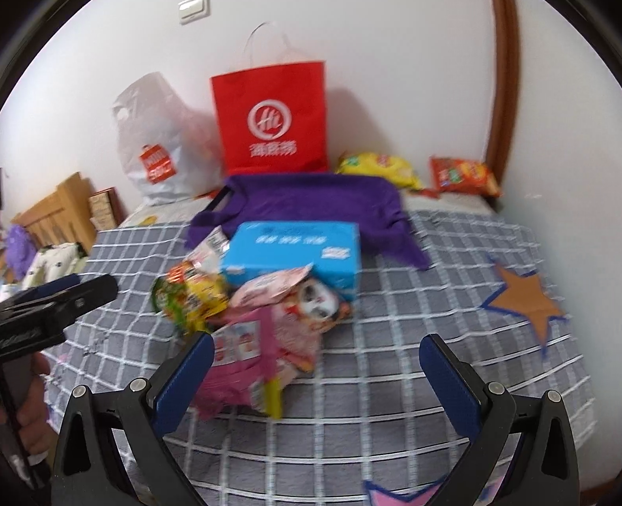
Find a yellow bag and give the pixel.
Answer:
(379, 168)

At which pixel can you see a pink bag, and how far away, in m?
(249, 367), 0.162 m

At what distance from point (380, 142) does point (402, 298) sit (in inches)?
17.78

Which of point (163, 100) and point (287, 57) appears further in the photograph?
point (287, 57)

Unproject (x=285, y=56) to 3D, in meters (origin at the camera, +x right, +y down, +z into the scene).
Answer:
(-0.064, -0.470, 0.438)

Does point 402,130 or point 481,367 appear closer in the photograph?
point 481,367

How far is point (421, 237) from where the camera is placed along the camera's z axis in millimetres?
361

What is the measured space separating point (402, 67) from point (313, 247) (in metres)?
0.521

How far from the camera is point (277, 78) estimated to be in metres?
0.370

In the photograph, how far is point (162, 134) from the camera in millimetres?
396

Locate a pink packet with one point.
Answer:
(268, 290)

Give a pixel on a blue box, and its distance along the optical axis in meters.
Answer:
[296, 251], 0.267 meters

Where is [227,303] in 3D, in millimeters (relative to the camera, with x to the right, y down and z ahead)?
(-81, 49, 224)

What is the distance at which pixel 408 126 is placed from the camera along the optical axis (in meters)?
0.529

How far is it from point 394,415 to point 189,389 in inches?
7.28

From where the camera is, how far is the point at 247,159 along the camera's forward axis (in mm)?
495

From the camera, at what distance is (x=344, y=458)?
5.95 inches

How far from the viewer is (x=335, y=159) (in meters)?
0.603

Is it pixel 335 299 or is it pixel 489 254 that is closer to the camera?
pixel 335 299

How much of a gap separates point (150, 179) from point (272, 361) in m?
0.531

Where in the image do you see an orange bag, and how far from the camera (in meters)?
(462, 175), 0.485 meters

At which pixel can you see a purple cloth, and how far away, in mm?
(312, 201), 457 mm

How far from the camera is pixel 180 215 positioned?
46.7 centimetres
